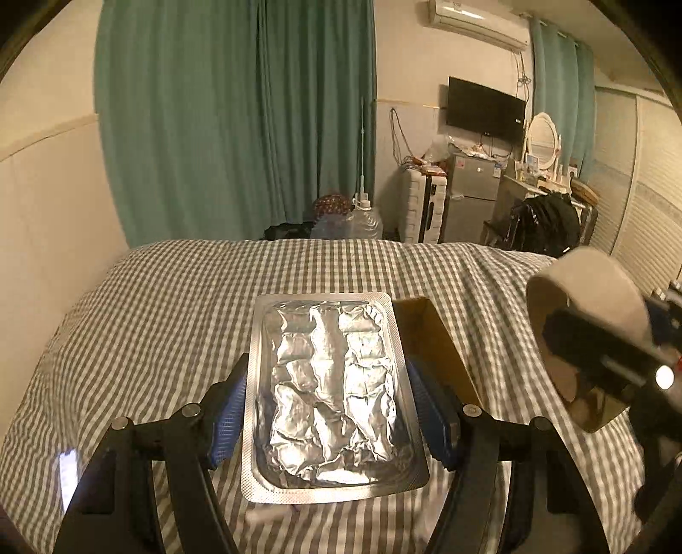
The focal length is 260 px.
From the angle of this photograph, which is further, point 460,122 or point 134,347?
point 460,122

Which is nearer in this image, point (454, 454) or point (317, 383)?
point (454, 454)

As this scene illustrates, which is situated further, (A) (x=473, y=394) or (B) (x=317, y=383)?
(A) (x=473, y=394)

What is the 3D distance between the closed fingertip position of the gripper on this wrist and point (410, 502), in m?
0.254

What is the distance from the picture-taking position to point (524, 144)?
150.5 centimetres

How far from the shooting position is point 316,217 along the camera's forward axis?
7.320 ft

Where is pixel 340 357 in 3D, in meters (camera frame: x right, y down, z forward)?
(0.004, 0.030, 0.114)

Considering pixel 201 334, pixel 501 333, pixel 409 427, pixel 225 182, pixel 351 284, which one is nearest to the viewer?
pixel 409 427

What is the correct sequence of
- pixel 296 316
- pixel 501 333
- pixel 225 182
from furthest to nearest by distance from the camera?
pixel 225 182
pixel 501 333
pixel 296 316

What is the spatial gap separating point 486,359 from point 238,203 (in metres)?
1.680

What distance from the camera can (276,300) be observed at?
0.426 feet

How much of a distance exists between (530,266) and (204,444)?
0.664m

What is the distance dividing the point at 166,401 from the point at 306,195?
2.167m

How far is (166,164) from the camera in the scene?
0.852 meters

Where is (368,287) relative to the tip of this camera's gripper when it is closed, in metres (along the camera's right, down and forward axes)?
(0.074, -0.040, 0.395)

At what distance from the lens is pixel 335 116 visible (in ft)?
6.009

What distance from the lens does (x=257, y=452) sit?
0.277 ft

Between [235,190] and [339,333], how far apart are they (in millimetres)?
1692

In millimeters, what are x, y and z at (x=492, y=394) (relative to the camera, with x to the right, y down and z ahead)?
(222, 143, 291)

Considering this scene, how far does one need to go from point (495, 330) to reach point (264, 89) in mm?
2237

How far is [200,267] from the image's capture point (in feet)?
1.963

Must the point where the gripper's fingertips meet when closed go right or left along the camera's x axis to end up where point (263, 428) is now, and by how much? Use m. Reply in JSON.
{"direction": "left", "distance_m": 0.027}

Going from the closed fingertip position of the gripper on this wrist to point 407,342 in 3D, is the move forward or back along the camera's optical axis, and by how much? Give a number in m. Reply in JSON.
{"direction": "forward", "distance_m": 0.255}

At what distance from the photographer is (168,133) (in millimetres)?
808

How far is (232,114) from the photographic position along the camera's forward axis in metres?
1.322

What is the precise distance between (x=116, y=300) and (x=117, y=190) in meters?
0.440

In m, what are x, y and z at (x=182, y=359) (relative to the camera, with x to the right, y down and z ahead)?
(-0.269, 0.124, 0.405)
